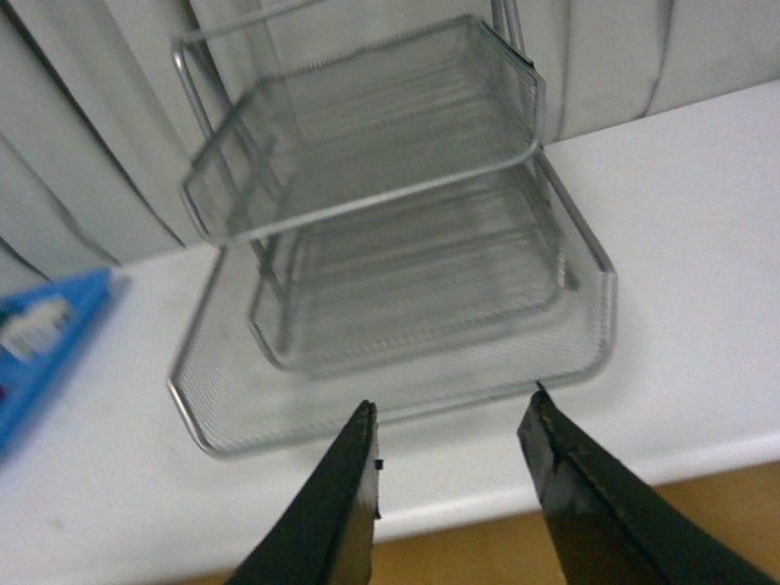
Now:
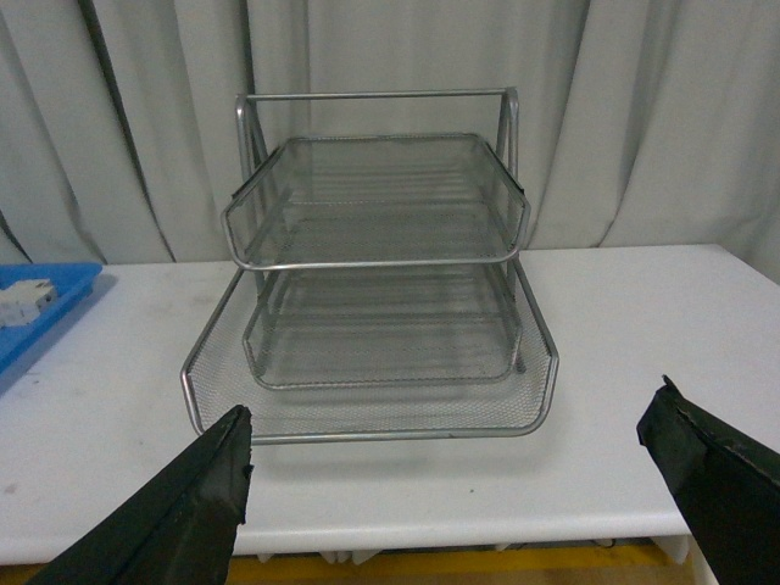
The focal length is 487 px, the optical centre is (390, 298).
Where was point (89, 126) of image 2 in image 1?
[47, 124]
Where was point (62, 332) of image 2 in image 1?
[86, 346]
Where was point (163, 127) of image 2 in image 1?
[122, 105]
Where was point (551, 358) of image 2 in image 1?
[604, 274]
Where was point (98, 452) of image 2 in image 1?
[134, 469]
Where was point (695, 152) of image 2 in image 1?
out of view
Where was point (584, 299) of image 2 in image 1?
[637, 182]
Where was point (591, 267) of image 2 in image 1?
[640, 142]
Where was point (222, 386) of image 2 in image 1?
[228, 383]
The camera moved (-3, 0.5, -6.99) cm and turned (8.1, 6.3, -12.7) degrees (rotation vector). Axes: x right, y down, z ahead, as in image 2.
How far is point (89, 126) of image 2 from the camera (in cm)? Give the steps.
Match in image 1: (47, 124)
Lens distortion: small
Corrected for the turn = (47, 124) rotated by (-8.1, -6.3, 12.7) degrees = (24, 109)
Disparity in x = 24 − 89 = -65 px
Pixels from centre = 24 − 390 = -366 px
Depth = (focal length × move right − pixels from centre × move ahead) / disparity = (487 × (-3) − (-366) × (-6.99)) / (-65) = (-1461 − 2558.34) / (-65) = -4019.34 / (-65) = 61.8 cm
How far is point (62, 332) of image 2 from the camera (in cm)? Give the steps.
Match in image 1: (86, 346)
Lens distortion: small
Corrected for the turn = (86, 346) rotated by (-8.1, -6.3, 12.7) degrees = (-11, 341)
Disparity in x = -11 − 62 = -73 px
Pixels from centre = -11 − 390 = -401 px
Depth = (focal length × move right − pixels from centre × move ahead) / disparity = (487 × (-3) − (-401) × (-6.99)) / (-73) = (-1461 − 2802.99) / (-73) = -4263.99 / (-73) = 58.4 cm
